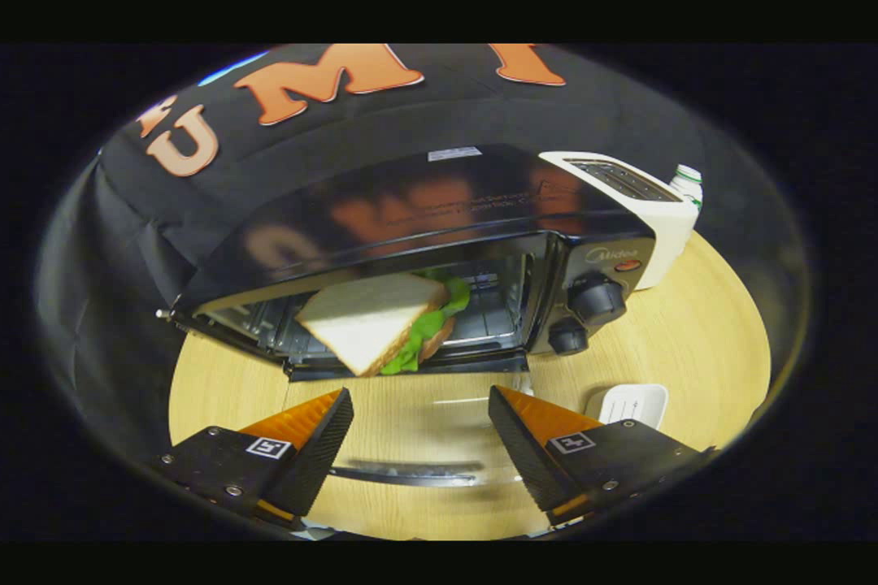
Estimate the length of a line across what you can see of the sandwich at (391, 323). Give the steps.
Physical size ≈ 13.5 cm
Endpoints: (313, 335), (455, 315)
Size in pixels = √((455 - 313)² + (335 - 315)²) = 143 px
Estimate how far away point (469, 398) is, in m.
0.252
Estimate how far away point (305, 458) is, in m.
0.077
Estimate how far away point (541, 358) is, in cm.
25.6
